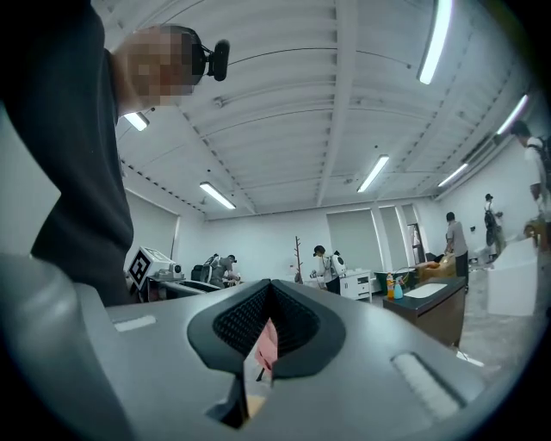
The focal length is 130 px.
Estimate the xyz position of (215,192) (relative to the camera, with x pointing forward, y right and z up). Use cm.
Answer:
(231.3, -109.5, 45.7)

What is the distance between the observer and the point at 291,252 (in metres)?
3.427

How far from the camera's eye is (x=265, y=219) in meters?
3.906

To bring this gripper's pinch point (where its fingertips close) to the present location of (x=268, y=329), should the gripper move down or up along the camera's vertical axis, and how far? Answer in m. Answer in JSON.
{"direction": "down", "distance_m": 0.943}

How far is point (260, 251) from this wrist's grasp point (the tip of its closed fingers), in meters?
3.607

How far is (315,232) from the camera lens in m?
3.530

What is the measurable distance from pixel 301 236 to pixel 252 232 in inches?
56.40

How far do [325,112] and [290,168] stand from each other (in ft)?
3.886

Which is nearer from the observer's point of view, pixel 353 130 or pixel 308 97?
pixel 308 97

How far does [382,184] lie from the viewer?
9.459ft

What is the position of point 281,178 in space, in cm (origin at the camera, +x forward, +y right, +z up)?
(269.0, 17.1, 80.6)

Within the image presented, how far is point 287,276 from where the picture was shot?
321.9cm

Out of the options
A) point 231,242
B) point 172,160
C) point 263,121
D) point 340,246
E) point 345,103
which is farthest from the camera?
point 231,242

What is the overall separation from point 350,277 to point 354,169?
7.908ft

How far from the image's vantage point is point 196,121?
4.312ft

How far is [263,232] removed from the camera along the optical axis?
3.758 meters

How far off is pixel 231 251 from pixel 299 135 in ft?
11.172

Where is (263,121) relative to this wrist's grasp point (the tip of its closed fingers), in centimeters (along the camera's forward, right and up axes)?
(134.0, -13.1, 127.9)

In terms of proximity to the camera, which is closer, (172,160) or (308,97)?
(308,97)

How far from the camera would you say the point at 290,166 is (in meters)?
2.337

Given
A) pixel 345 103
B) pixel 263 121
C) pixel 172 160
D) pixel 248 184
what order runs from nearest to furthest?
pixel 345 103 → pixel 263 121 → pixel 172 160 → pixel 248 184

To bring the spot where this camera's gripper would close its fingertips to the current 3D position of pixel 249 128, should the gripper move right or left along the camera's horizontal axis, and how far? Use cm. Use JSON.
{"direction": "left", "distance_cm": 32.3}

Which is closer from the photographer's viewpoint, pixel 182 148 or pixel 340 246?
pixel 182 148

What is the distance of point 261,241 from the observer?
367.5cm

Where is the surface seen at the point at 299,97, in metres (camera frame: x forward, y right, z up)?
(1.160, 0.287, 1.351)

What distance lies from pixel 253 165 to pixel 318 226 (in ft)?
7.888

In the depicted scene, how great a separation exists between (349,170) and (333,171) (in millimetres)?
342
